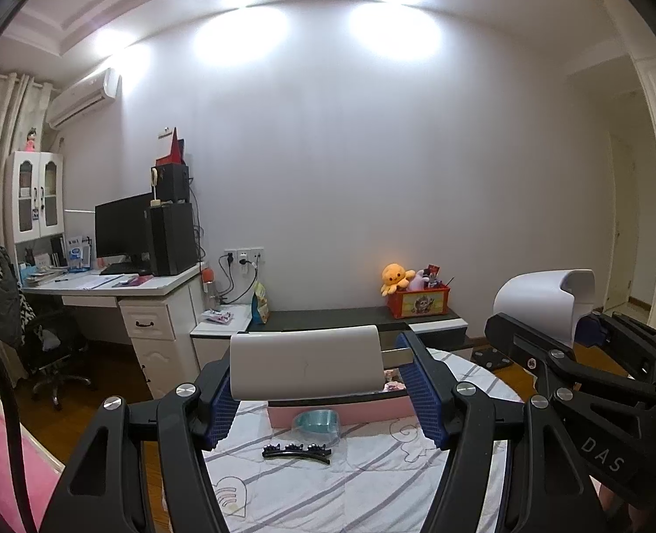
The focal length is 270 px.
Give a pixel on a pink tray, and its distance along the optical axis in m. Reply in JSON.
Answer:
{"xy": [373, 411], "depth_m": 0.345}

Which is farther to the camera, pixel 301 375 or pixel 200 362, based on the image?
pixel 200 362

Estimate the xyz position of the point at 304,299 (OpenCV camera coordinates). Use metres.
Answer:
(-0.138, 0.193, 1.567)

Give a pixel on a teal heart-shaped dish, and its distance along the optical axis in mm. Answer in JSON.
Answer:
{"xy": [317, 423], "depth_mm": 307}

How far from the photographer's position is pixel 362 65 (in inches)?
50.90

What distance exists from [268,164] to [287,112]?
32.6 cm

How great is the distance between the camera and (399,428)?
0.329 m

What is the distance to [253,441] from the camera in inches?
12.12

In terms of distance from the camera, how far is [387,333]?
563 millimetres

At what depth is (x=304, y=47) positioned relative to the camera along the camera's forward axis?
1251 mm

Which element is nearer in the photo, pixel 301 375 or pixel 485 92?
pixel 301 375

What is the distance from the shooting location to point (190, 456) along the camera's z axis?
0.147 feet

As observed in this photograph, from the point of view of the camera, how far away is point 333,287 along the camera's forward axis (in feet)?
5.113

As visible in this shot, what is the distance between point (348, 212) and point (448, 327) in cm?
81.4

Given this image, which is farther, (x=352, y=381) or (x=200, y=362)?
(x=200, y=362)

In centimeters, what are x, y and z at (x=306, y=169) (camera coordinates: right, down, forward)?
(-11.4, -53.2, 141.3)

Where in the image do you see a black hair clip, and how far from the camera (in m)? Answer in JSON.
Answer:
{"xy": [296, 453], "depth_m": 0.287}

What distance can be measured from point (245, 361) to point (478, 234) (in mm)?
1773

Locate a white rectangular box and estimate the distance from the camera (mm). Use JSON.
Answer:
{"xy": [306, 363], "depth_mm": 78}

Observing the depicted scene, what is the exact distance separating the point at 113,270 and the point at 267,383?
69.42 inches

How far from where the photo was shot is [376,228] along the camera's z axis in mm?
1497
